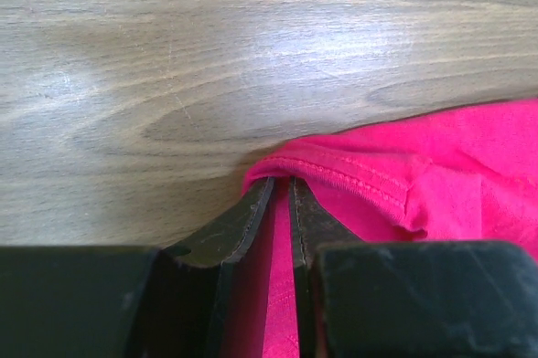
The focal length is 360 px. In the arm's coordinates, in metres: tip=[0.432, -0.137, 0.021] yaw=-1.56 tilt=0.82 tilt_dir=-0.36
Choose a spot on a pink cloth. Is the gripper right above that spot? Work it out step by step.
Pink cloth: pixel (492, 171)
Spot straight below the gripper: (281, 182)
Error right in the image ~ 0.116 m
Error up in the image ~ -0.004 m
Image right, in the arm's axes = (cos(yaw), sin(yaw)) = (cos(-1.56), sin(-1.56)) = (0.011, -1.000)
Image up, in the arm's axes = (-sin(yaw), cos(yaw)) = (1.000, 0.011)
Move = error right * image right + error up * image up = 0.116 * (0.011, -1.000) + (-0.004) * (1.000, 0.011) = (-0.003, -0.116) m
Goal = tip + move = (0.432, -0.137) + (-0.003, -0.116) = (0.429, -0.253) m
Distance to move = sqrt((-0.003)**2 + (-0.116)**2) = 0.116 m
Lined up (within 0.02 m)? 0.116 >= 0.02, so no
